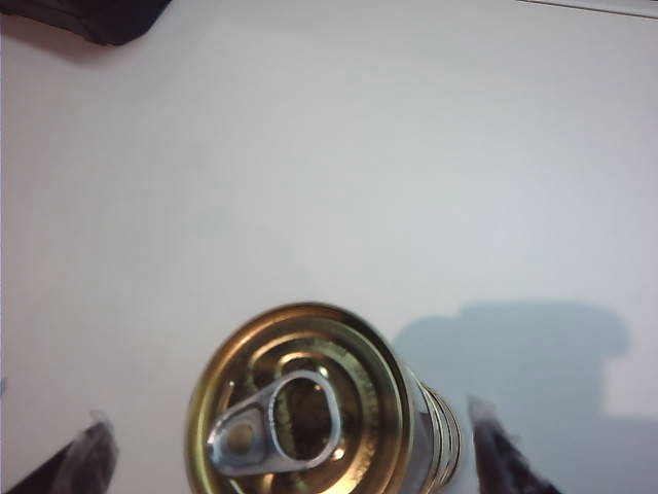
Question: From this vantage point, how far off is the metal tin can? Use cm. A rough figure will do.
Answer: 11 cm

